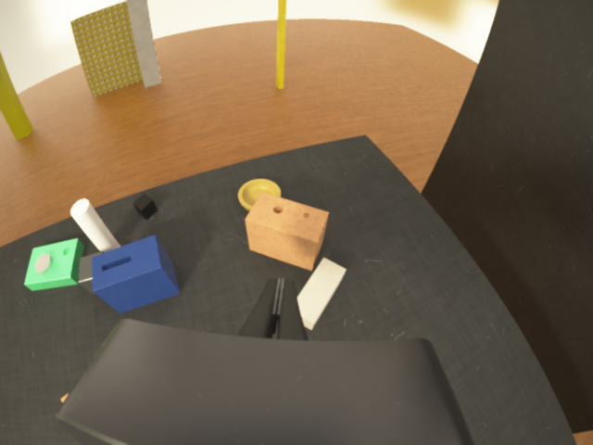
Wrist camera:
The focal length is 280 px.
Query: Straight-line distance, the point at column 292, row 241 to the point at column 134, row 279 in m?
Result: 0.156
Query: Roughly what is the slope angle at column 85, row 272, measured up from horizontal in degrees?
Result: 0
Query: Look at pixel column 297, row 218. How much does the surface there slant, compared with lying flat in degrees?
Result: 1
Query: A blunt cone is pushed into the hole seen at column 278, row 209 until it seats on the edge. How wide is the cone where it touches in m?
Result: 0.010
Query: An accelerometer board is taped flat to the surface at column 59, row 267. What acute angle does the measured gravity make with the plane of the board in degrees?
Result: 90
